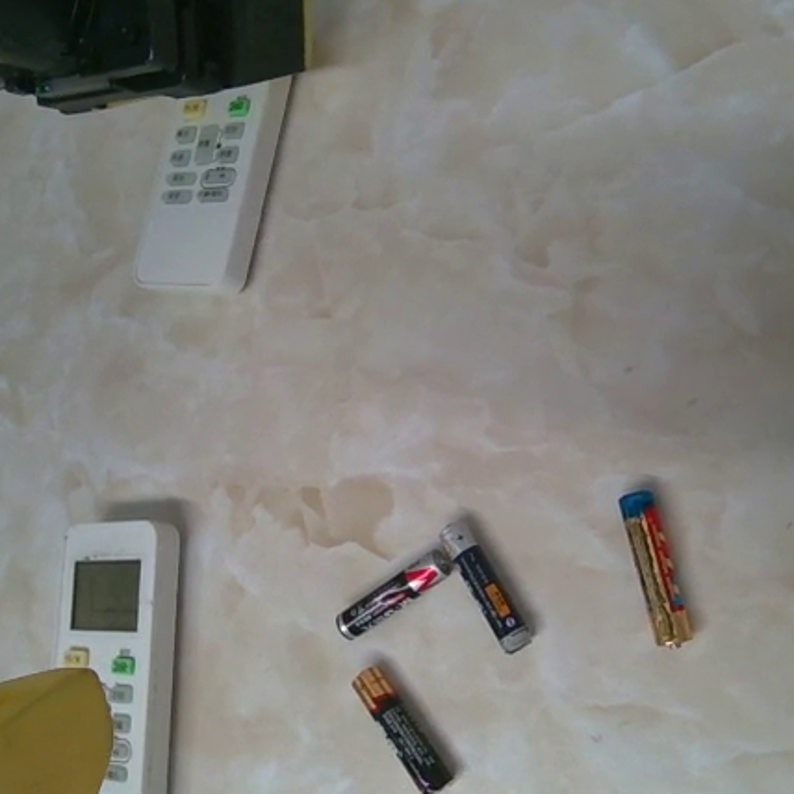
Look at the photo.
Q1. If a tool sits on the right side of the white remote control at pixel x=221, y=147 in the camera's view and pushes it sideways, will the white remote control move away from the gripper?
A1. yes

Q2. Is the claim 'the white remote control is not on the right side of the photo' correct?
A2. yes

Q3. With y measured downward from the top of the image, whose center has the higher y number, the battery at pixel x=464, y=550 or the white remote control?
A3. the battery

